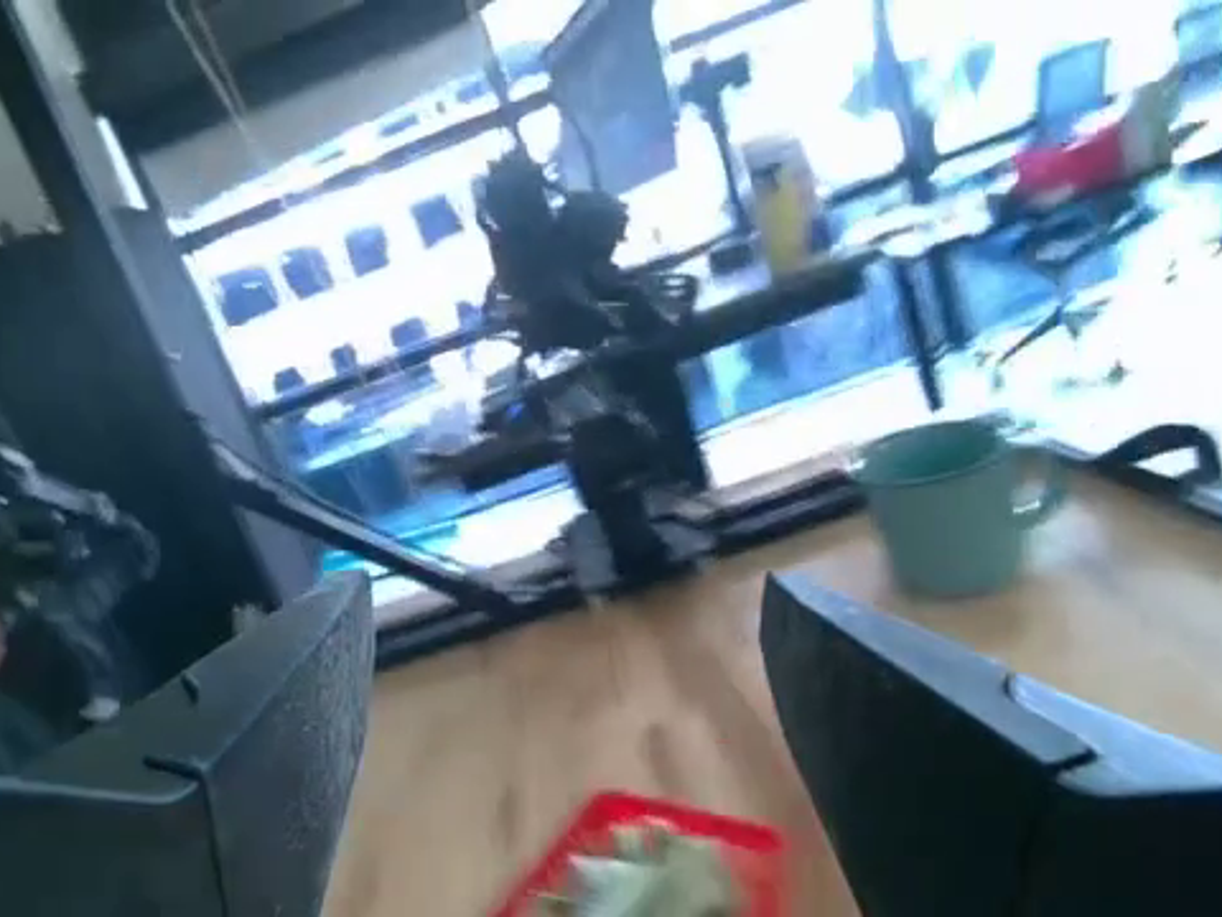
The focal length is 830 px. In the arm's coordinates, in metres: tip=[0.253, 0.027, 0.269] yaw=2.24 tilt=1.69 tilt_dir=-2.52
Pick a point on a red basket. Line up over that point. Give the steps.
Red basket: at (614, 811)
Going straight down, the gripper lands: below the image
Gap right in the image ≈ -0.039 m
Gap up in the image ≈ 0.277 m
Image right, in the arm's axes = (cos(yaw), sin(yaw)) = (cos(2.24), sin(2.24)) = (-0.620, 0.784)
Image up, in the arm's axes = (-sin(yaw), cos(yaw)) = (-0.784, -0.620)
Move = gap right × image right + gap up × image up = -0.039 × (-0.620, 0.784) + 0.277 × (-0.784, -0.620) = (-0.193, -0.202) m
Target = tip + move = (0.253, 0.027) + (-0.193, -0.202) = (0.060, -0.175) m
Distance to move = √((-0.193)² + (-0.202)²) = 0.279 m
Lined up before moving (within 0.02 m)? 0.279 ≥ 0.02, so no
